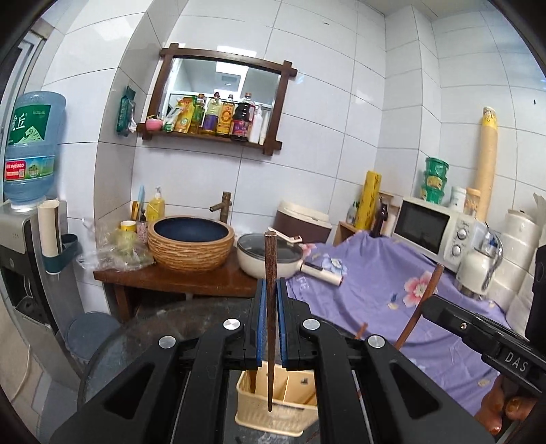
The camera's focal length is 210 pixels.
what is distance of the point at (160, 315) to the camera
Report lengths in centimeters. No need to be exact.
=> 52 cm.
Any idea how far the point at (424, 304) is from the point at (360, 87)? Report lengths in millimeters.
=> 1491 mm.
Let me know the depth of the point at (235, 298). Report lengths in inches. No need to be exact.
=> 29 in.
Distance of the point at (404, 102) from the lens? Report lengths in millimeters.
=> 976 mm.
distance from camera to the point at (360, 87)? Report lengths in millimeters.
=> 1091 mm.
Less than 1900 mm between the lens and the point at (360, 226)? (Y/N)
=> Y.
